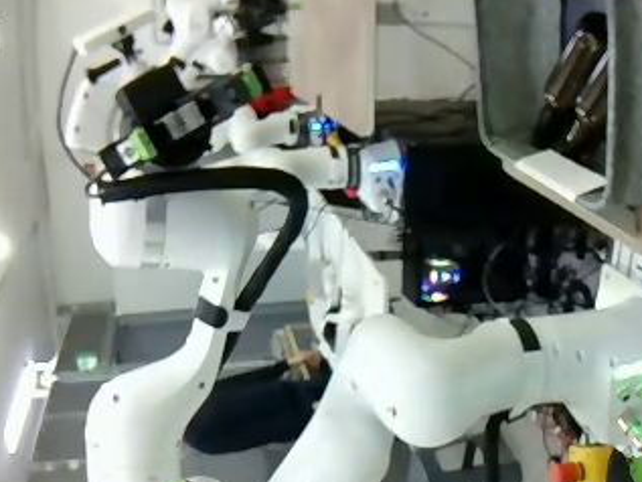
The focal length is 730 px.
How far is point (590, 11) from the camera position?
2.462 feet

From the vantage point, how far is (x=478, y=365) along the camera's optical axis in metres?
0.845

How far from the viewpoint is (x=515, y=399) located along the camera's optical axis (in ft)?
2.857

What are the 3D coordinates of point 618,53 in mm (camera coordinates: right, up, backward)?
(242, 160, -566)

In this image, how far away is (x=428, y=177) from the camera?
1.971 meters

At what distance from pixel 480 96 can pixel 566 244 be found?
6.157ft

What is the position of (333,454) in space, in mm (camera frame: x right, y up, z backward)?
(12, -232, -783)

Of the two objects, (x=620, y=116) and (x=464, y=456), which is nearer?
(x=620, y=116)

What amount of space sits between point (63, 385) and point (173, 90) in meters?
4.989

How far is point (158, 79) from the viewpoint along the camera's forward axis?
0.647m

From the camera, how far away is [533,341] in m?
0.879

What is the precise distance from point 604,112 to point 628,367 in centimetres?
33.2

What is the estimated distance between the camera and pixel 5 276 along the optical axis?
4656 mm

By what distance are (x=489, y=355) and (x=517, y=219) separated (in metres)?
1.413

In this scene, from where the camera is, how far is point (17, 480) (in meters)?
4.006

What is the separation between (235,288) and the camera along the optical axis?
78.6 cm

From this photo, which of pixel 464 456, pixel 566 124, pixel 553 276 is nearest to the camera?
pixel 566 124

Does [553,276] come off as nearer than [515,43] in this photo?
No

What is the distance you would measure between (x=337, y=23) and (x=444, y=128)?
1.503 feet

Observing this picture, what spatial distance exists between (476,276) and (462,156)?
0.938 m

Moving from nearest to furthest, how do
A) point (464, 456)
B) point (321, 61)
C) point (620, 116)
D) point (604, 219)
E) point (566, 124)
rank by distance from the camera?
point (620, 116), point (604, 219), point (566, 124), point (321, 61), point (464, 456)

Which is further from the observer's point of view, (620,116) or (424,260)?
(424,260)

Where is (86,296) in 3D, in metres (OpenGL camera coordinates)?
(-2.058, -0.455, -6.247)
